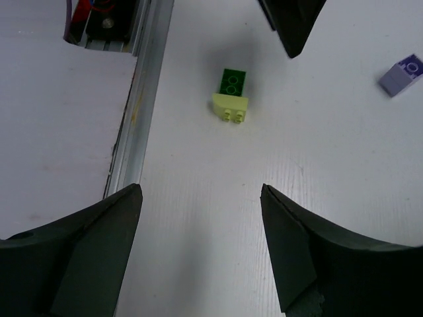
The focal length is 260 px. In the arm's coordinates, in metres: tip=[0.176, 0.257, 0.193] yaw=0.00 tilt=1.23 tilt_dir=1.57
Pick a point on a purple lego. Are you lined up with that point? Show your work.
Purple lego: pixel (401, 74)
Going straight down, the gripper lands at: (204, 225)
Gap right in the image: about 0.254 m
Gap up in the image: about 0.191 m
Image right, in the arm's axes = (cos(yaw), sin(yaw)) = (cos(0.00), sin(0.00)) = (1.000, 0.000)
Image up, in the arm's axes = (-sin(yaw), cos(yaw)) = (0.000, 1.000)
Move = gap right * image right + gap up * image up = 0.254 * (1.000, 0.000) + 0.191 * (0.000, 1.000) = (0.254, 0.191) m
Target = tip + move = (0.176, 0.257) + (0.254, 0.191) = (0.430, 0.448) m
Distance to move = sqrt(0.254^2 + 0.191^2) = 0.318 m
Lined up (within 0.02 m)? 0.318 >= 0.02, so no
